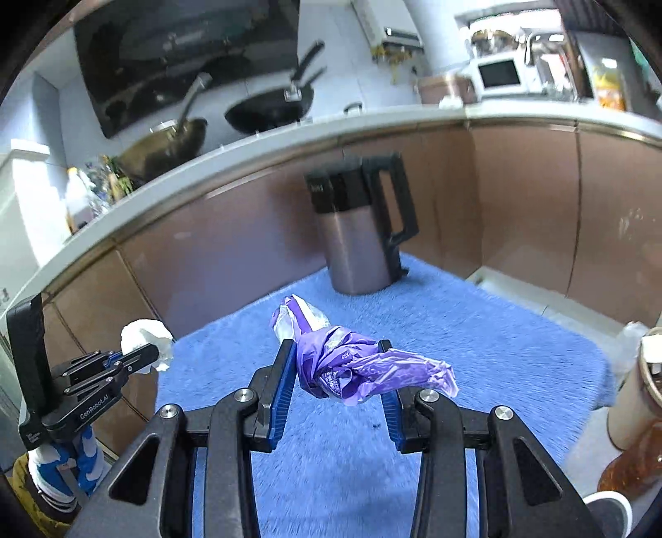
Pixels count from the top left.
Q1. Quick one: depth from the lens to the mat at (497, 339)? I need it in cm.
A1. Approx. 29.3 cm

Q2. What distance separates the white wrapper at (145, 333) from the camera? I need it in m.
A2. Approx. 0.199 m

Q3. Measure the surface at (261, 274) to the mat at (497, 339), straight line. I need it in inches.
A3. Approx. 19.3 in

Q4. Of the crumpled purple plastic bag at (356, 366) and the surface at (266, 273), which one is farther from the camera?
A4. The surface at (266, 273)

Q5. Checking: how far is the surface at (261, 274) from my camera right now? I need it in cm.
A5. Approx. 57.5 cm

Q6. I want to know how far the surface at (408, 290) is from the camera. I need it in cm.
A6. Approx. 45.4 cm

